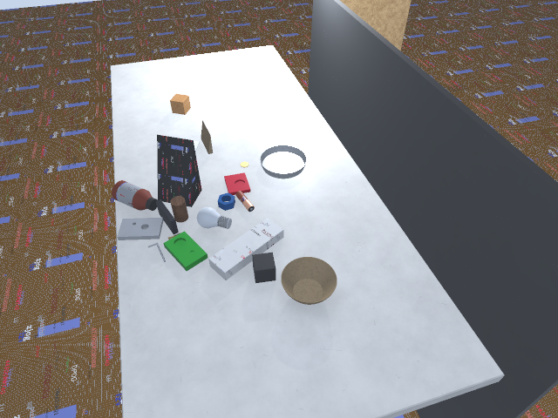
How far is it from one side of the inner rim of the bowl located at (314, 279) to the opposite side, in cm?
11
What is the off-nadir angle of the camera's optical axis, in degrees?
45
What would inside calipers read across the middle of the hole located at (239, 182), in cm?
3
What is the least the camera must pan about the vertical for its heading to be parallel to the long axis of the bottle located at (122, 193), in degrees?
62
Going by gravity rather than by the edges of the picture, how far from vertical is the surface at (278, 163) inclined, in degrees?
90
